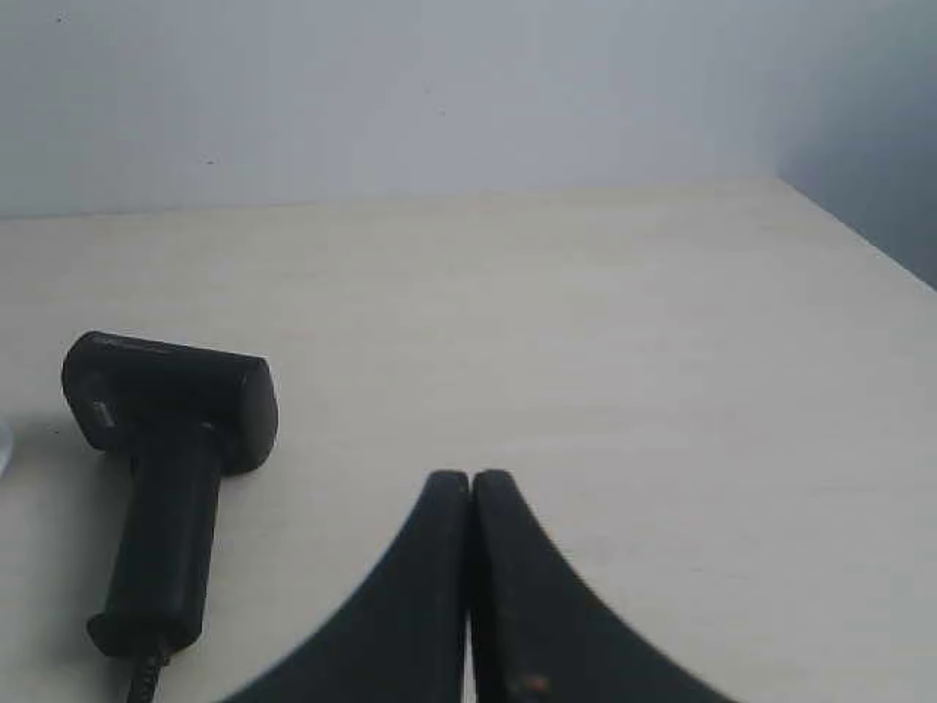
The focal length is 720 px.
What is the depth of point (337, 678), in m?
0.063
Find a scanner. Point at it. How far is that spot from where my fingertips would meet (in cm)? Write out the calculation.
Where the fingertips would meet: pixel (476, 525), depth ≈ 12.0 cm
Scanner: pixel (164, 467), depth ≈ 32.6 cm
Forward = object depth − fingertip depth = 32.6 − 12.0 = 20.6 cm
Right of the fingertips ≈ -13.7 cm
Down from the fingertips ≈ 3.1 cm
Distance = √(forward² + right² + down²) = √(20.6² + (-13.7)² + 3.1²) = 24.9 cm
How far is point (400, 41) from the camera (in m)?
0.628
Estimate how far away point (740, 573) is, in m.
0.332
